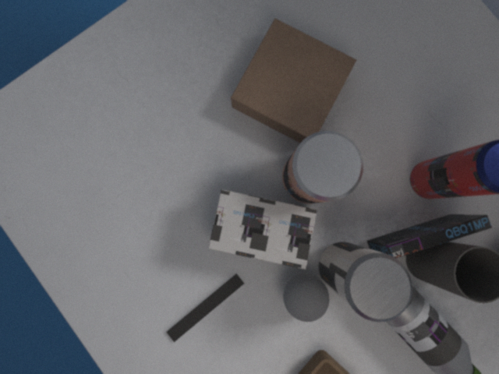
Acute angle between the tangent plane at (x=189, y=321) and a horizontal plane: 1 degree
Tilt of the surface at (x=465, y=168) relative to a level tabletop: 90 degrees
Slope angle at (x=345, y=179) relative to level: 0 degrees
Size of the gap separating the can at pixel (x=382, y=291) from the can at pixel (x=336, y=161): 2.3 inches
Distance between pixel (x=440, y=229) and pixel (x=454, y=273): 2.2 inches
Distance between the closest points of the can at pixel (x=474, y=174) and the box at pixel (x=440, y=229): 1.1 inches
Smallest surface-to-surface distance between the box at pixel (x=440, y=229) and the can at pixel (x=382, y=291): 0.4 inches
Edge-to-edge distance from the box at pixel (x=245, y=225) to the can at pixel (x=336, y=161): 0.3 inches
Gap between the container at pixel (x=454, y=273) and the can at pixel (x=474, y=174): 2.1 inches
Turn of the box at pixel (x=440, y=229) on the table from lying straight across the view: 17 degrees
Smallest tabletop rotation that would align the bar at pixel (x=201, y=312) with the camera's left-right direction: 39 degrees
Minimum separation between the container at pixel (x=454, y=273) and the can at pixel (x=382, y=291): 2.1 inches
